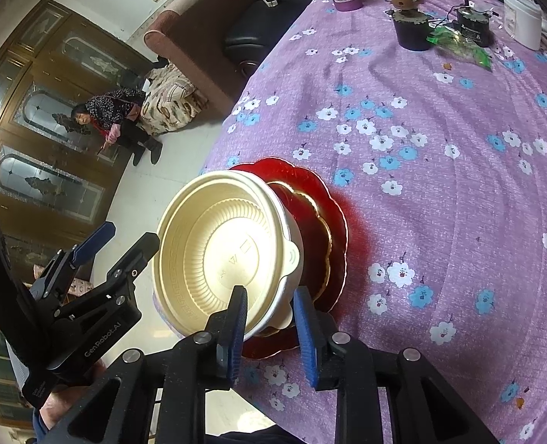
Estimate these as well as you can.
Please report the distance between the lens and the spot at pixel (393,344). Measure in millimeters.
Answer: Depth: 173 millimeters.
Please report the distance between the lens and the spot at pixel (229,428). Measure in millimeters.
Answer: Depth: 966 millimeters.
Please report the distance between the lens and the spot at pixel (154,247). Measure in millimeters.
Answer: Depth: 170 millimeters.
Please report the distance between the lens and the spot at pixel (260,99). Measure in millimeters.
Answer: Depth: 338 millimeters.
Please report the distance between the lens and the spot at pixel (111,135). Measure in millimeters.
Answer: Depth: 1696 millimeters.
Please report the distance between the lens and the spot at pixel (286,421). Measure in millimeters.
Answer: Depth: 186 millimeters.
